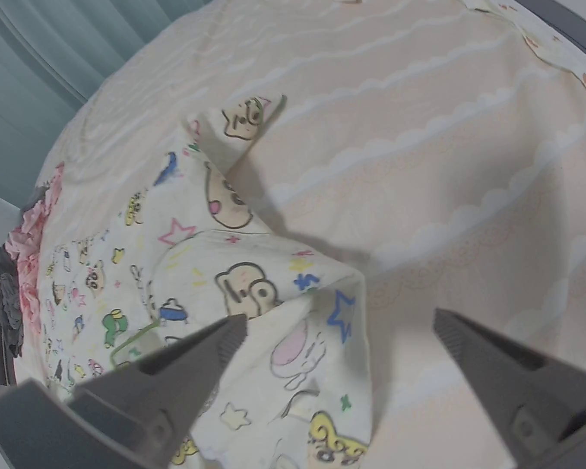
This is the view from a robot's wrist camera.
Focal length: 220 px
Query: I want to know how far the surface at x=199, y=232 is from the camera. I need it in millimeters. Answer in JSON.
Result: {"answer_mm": 142}
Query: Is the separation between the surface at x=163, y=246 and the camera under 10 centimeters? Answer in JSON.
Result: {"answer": false}
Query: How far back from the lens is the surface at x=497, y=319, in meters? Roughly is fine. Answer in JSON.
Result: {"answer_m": 0.09}
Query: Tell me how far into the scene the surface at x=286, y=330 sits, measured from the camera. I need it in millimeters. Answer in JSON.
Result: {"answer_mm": 126}
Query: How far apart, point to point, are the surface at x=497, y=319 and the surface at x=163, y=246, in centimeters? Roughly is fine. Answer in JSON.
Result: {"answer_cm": 22}
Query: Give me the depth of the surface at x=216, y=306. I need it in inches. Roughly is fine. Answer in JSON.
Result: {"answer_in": 5}
